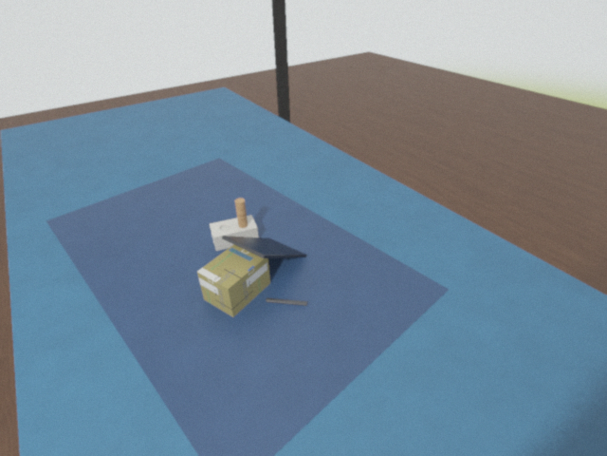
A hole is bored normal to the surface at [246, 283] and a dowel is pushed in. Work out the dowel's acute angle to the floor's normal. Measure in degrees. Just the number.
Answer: 90
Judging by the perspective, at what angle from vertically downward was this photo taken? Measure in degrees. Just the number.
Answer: 54
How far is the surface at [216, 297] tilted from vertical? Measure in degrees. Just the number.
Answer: 0
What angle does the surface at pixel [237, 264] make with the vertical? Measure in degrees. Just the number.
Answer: 90
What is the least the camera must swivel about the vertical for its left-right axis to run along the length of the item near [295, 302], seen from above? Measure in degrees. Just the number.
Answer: 8
